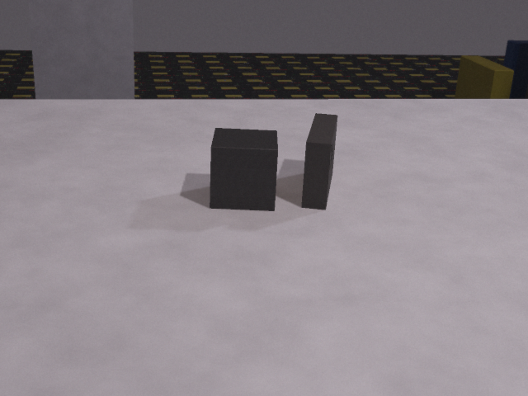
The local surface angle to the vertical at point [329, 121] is 90°.
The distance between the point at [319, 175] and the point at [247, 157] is 6.6 centimeters.
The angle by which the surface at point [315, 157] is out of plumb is 0°.
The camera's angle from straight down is 68°.
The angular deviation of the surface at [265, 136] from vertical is 90°.
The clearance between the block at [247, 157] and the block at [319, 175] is 2.4 centimeters.
